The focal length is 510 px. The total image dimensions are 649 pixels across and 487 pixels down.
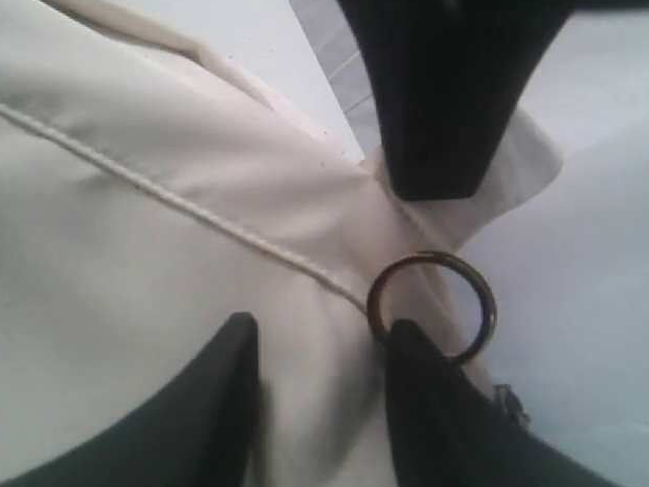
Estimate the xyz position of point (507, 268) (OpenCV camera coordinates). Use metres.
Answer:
(0.180, 0.024, 0.506)

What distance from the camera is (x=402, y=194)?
0.126 metres

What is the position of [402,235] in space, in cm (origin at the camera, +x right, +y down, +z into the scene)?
(2.0, -0.2, 12.9)

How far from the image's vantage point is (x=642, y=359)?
0.453 meters

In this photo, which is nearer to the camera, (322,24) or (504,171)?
(504,171)

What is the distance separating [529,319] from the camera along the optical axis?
506mm

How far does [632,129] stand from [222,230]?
0.407 metres

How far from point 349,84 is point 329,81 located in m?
0.028

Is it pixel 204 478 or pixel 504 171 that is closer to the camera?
pixel 204 478

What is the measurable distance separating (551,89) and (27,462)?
0.462 metres

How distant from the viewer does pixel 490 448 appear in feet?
0.234

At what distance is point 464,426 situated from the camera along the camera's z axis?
77 mm

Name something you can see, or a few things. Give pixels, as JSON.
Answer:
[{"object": "metal ring", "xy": [432, 306]}]

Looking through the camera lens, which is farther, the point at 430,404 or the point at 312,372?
the point at 312,372

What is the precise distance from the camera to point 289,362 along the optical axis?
0.382ft

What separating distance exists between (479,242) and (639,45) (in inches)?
8.49

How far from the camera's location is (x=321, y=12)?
0.581 m

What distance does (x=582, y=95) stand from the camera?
1.415 ft
